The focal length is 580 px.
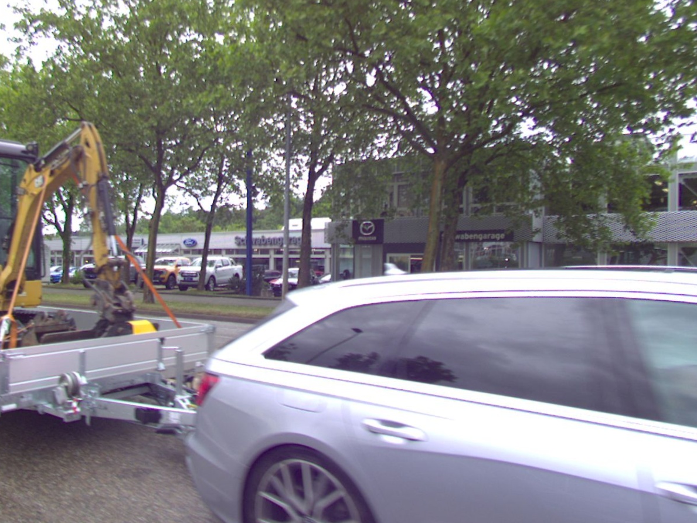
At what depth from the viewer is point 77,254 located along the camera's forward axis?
4.31 meters

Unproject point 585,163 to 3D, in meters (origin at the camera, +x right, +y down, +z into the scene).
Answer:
(7.96, -3.28, 21.47)

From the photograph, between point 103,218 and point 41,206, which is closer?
point 103,218

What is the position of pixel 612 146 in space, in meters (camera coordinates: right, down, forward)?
(7.14, -3.11, 17.46)

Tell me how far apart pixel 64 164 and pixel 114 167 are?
492 millimetres

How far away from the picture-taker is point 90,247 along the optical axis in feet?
15.1

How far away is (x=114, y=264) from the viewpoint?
454 cm

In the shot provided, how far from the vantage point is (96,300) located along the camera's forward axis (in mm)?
4498

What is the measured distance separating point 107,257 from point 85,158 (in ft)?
3.03

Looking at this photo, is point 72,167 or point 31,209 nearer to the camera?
point 72,167

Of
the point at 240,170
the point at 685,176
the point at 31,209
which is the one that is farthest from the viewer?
the point at 685,176

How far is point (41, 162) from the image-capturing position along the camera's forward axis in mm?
5127

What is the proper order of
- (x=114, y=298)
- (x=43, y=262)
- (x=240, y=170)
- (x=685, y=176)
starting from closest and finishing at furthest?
(x=114, y=298)
(x=43, y=262)
(x=240, y=170)
(x=685, y=176)

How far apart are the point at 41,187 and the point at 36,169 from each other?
26 cm

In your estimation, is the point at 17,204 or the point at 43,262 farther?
the point at 43,262

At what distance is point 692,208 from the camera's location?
2570 cm

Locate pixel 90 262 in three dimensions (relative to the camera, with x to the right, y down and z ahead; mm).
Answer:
(-2123, 9, 4558)

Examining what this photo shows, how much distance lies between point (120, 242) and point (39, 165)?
1350mm

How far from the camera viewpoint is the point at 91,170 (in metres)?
4.68

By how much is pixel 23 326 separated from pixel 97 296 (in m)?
2.03

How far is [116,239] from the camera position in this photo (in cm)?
460

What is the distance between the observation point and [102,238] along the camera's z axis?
4662 mm

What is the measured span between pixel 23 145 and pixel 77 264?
2.62 m
